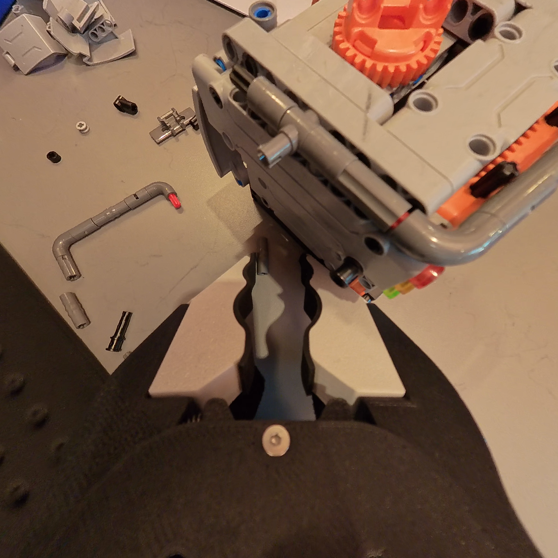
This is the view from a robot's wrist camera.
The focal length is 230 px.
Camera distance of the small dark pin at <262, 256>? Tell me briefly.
About 15.4 cm from the camera.
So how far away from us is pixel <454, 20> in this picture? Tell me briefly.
Looks like 6.6 cm.
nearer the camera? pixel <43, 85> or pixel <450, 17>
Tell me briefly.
That's pixel <450, 17>.
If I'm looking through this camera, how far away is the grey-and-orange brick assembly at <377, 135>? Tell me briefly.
About 5.2 cm.
